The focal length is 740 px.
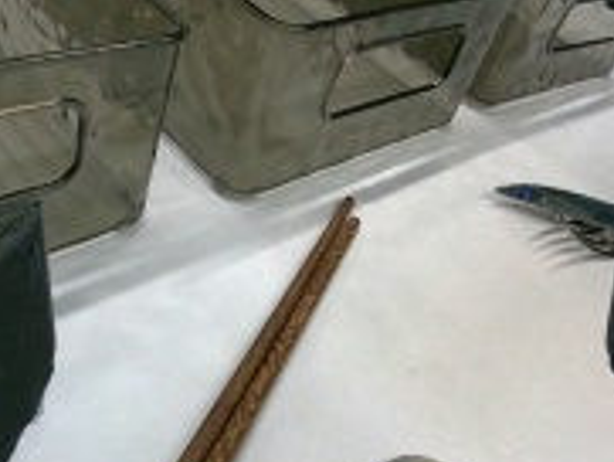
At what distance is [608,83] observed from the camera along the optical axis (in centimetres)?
47.4

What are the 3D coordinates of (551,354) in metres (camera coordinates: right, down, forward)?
(0.088, 0.044, 0.272)

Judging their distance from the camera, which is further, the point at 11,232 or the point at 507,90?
the point at 507,90

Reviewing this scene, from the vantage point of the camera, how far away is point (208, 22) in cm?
25.4

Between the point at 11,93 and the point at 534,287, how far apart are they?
0.21 metres

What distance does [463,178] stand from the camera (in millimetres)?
342

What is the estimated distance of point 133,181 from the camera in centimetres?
24.1

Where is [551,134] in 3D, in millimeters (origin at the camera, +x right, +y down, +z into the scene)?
(131, -53, 400)

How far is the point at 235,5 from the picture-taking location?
0.791 feet

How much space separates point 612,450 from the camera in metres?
0.24

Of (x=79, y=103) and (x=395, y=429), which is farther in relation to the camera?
(x=395, y=429)

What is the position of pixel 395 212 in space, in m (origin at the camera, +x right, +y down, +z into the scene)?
(0.036, -0.008, 0.308)

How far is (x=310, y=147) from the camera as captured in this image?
29.2 cm

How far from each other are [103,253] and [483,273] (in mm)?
146

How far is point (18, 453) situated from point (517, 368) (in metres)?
0.16

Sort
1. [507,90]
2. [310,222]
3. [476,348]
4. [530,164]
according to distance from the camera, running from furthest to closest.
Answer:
[507,90] → [530,164] → [310,222] → [476,348]

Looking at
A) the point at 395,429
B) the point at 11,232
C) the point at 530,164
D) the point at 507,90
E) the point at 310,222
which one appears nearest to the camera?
the point at 11,232

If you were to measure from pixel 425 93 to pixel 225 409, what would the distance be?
0.18 metres

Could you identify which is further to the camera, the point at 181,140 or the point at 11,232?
the point at 181,140

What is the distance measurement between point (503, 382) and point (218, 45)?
0.15 m

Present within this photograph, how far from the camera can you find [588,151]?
39.8cm

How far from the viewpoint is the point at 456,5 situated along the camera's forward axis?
298 millimetres

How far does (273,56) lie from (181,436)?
122mm
